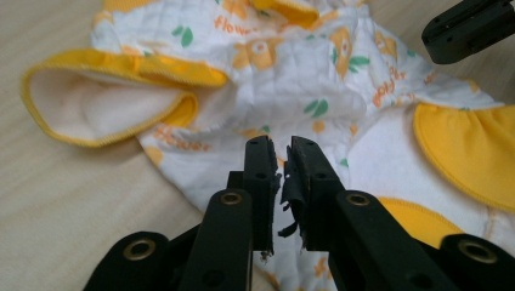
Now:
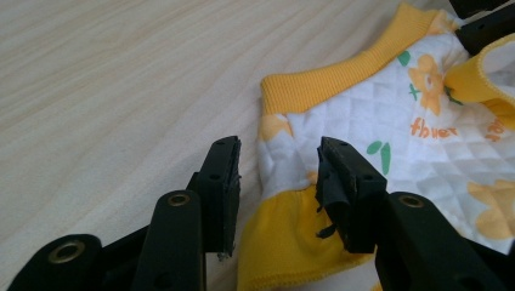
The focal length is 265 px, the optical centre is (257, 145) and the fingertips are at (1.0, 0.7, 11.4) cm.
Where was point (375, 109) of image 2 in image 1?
[182, 7]
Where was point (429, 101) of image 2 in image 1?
[234, 8]
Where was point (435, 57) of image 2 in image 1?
out of view
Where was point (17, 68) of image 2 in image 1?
out of view
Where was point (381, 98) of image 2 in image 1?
[188, 1]
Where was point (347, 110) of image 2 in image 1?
[160, 8]
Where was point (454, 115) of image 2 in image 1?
[261, 23]
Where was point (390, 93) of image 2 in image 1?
out of view
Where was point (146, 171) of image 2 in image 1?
out of view
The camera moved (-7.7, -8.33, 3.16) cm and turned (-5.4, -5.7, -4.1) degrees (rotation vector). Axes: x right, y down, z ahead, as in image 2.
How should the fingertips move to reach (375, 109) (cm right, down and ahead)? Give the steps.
Match in image 1: (182, 7)
Lens distortion: small
With the camera's turn undone = (182, 7) rotated by (5.4, 5.7, 4.1) degrees = (218, -27)
Parallax in x = 218 - 375 = -157 px
Pixels from centre = 218 - 257 = -39 px
Depth = (focal length * move right - pixels from centre * move ahead) / parallax = (265 * (-7.7) - (-39) * 3.16) / (-157) = (-2040.5 - (-123.24)) / (-157) = -1917.26 / (-157) = 12.2 cm
Right of the camera = (x - centre x) * depth / focal length = (375 - 257) * 12.2 / 265 = 5.4 cm
Down from the camera = (y - centre y) * depth / focal length = (109 - 145) * 12.2 / 265 = -1.7 cm
Offset = (right, down, depth) - fingertips = (5.4, -1.7, 12.2) - (1.0, 0.7, 11.4) = (4.4, -2.4, 0.8) cm
Between the fingers? no
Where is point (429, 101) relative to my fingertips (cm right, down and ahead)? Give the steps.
Match in image 1: (234, 8)
Lens distortion: small
With the camera's turn undone = (234, 8) rotated by (5.4, 5.7, 4.1) degrees = (271, -25)
Parallax in x = 271 - 429 = -158 px
Pixels from centre = 271 - 257 = 14 px
Depth = (focal length * move right - pixels from centre * move ahead) / parallax = (265 * (-7.7) - 14 * 3.16) / (-158) = (-2040.5 - 44.24) / (-158) = -2084.74 / (-158) = 13.2 cm
Right of the camera = (x - centre x) * depth / focal length = (429 - 257) * 13.2 / 265 = 8.6 cm
Down from the camera = (y - centre y) * depth / focal length = (101 - 145) * 13.2 / 265 = -2.2 cm
Offset = (right, down, depth) - fingertips = (8.6, -2.2, 13.2) - (1.0, 0.7, 11.4) = (7.6, -2.9, 1.8) cm
Between the fingers? no
